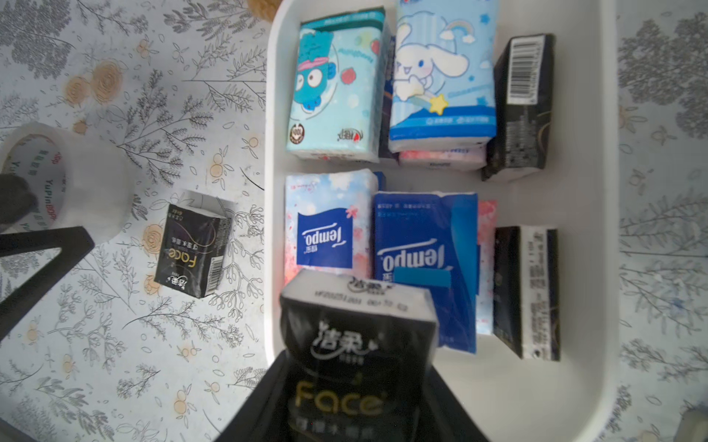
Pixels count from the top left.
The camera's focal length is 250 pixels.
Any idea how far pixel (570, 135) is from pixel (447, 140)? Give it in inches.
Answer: ~2.2 in
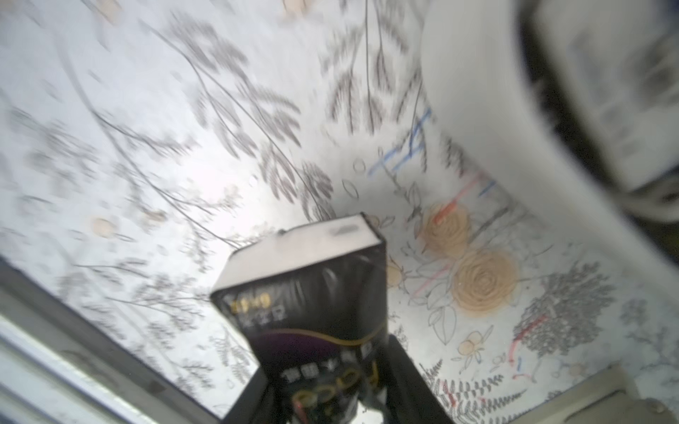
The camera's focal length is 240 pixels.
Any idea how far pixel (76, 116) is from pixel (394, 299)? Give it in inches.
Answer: ~6.8 in
